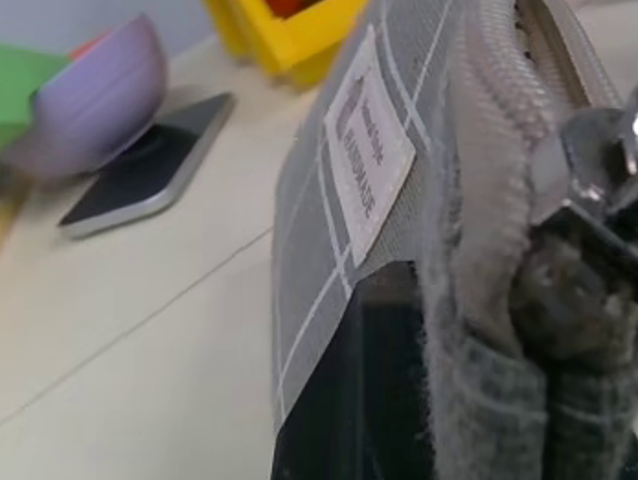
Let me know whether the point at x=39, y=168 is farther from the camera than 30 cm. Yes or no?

yes

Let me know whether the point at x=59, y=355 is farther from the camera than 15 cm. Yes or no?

yes

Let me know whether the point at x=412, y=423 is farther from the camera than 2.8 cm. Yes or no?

yes

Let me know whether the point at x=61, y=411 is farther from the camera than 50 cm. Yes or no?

no

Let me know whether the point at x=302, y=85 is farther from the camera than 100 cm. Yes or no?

no

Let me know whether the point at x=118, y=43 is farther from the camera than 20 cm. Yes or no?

yes

